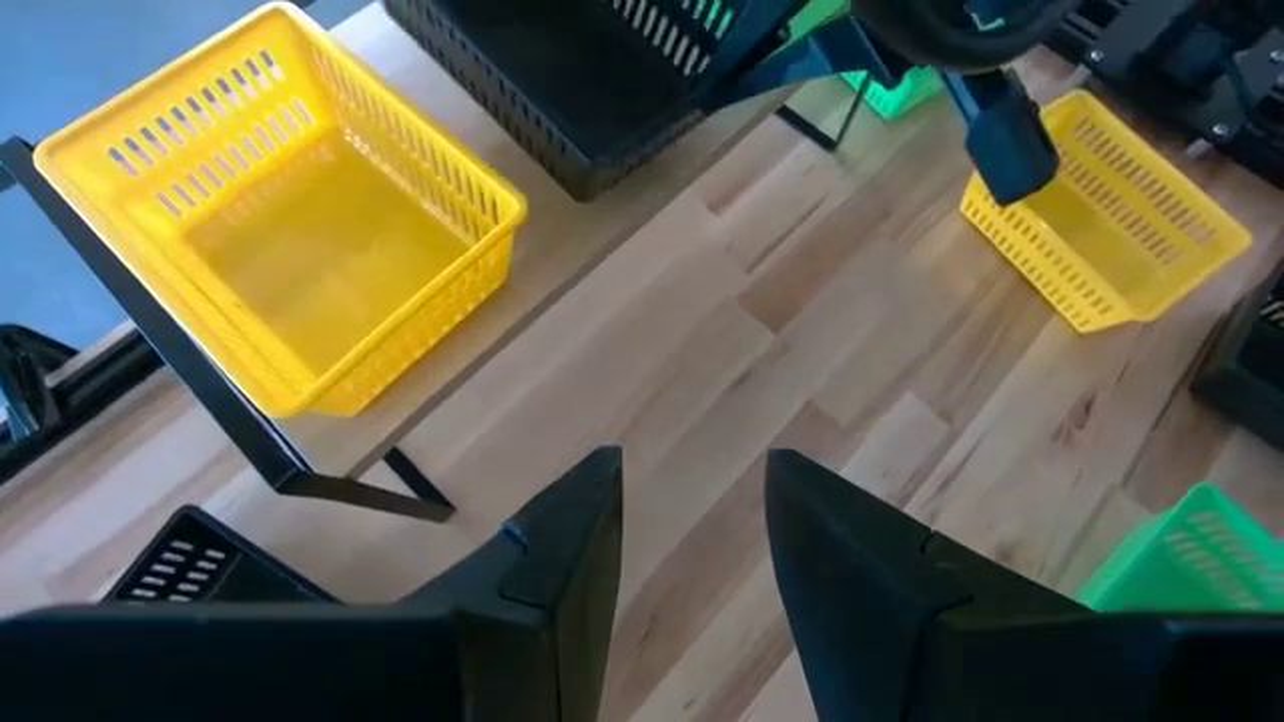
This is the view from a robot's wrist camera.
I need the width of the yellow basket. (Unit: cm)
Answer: Side to side, the width of the yellow basket is about 16.0 centimetres.
